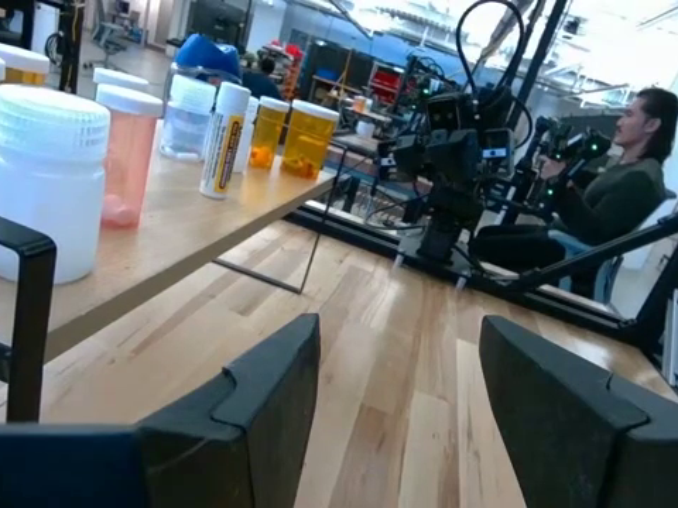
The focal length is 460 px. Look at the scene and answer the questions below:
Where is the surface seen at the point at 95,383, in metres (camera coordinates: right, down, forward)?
(-0.169, 0.090, 0.327)

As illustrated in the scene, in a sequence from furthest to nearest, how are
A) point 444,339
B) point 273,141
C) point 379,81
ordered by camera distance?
point 379,81 → point 444,339 → point 273,141

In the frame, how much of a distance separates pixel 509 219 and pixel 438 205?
114mm

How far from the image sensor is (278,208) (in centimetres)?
33.2

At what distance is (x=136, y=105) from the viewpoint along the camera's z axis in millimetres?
196

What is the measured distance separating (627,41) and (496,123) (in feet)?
11.44

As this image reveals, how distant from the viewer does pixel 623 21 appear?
3.16 meters

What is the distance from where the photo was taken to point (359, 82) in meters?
3.24

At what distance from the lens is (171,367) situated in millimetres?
363

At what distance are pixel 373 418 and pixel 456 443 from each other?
7.3 centimetres

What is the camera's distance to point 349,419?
364mm

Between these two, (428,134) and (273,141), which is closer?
(273,141)

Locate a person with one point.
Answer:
(612, 170)

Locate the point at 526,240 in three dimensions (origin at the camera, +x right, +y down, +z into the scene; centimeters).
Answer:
(29.6, -2.1, 70.5)

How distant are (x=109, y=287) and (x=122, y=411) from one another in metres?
0.18

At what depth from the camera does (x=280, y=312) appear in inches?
19.38

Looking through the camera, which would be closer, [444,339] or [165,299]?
[165,299]

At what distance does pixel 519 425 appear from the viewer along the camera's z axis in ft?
0.28
